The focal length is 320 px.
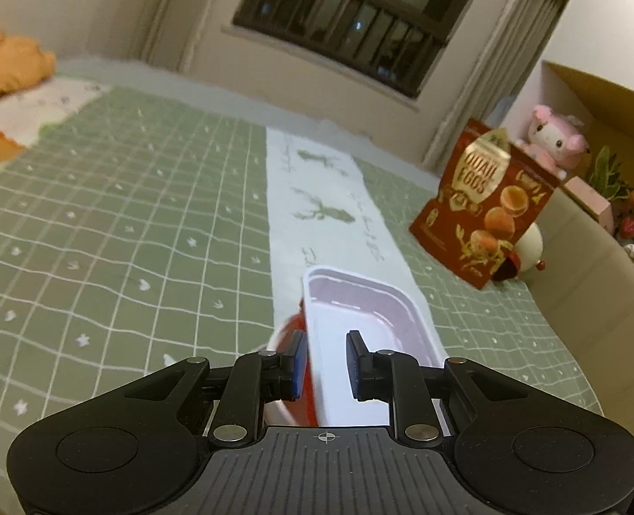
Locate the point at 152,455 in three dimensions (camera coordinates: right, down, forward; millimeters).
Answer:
(-32, 38, 49)

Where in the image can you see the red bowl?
(293, 324)

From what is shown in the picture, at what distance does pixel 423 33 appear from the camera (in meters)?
1.84

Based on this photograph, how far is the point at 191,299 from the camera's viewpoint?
1.249 ft

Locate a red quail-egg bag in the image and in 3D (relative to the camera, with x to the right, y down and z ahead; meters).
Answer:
[485, 216], at (0.410, -0.100, 0.711)

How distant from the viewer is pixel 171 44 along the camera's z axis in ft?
5.41

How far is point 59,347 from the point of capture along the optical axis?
0.805 feet

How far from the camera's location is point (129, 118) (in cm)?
67.1

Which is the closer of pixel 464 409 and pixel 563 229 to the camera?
pixel 464 409

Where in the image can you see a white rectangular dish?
[368,303]

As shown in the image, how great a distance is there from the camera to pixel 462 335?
1.859ft

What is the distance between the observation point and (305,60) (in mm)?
1876

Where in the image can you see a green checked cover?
(129,234)

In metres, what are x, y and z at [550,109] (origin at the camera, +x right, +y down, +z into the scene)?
(1.158, -0.743, 1.186)

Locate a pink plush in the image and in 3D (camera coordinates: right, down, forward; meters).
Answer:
(555,138), at (1.130, -0.571, 1.161)

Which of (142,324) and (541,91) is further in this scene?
(541,91)

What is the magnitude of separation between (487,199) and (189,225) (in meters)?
0.66

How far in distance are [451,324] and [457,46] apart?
2158mm

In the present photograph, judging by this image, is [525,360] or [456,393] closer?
[456,393]

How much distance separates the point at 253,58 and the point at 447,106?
141.2 centimetres

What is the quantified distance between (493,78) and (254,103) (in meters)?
1.72

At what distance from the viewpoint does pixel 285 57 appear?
1.86 m
